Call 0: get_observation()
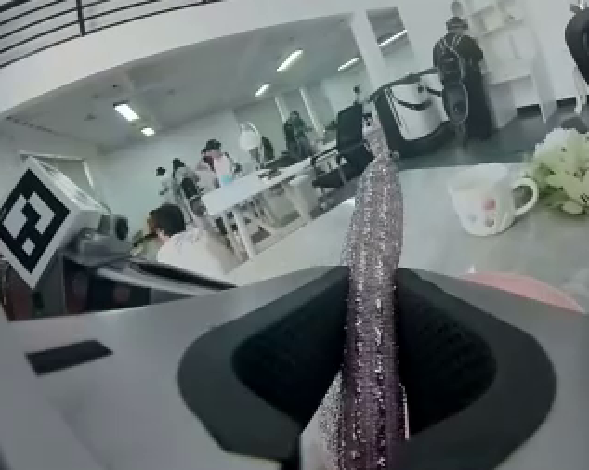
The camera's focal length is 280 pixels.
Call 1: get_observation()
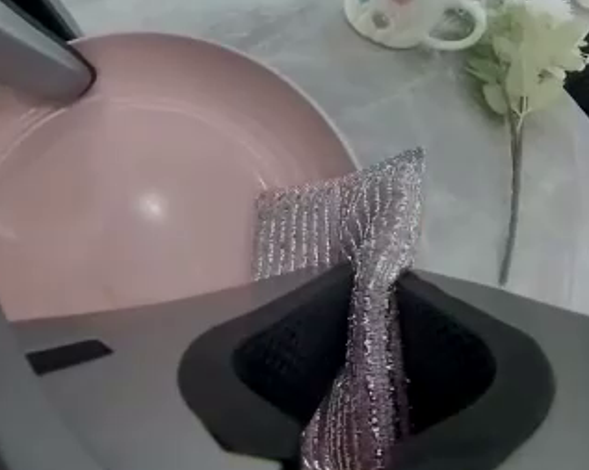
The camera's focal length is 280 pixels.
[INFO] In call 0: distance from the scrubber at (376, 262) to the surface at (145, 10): 3971 mm
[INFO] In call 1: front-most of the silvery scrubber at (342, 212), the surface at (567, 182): the silvery scrubber at (342, 212)
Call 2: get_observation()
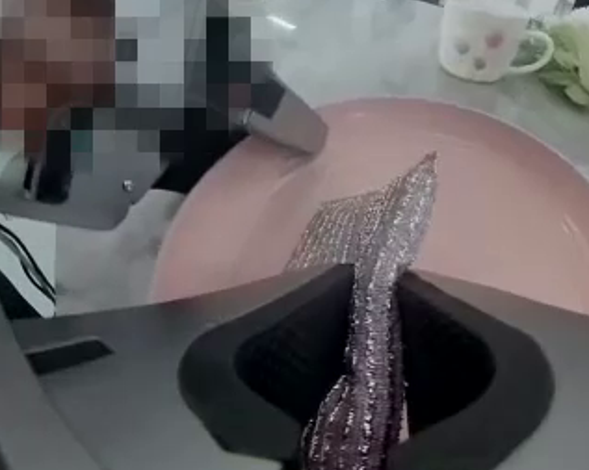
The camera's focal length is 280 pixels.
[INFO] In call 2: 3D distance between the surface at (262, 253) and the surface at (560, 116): 321 mm
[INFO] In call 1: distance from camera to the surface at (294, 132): 151 mm
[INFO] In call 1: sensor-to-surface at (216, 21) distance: 194 mm
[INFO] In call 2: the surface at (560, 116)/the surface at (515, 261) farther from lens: the surface at (560, 116)
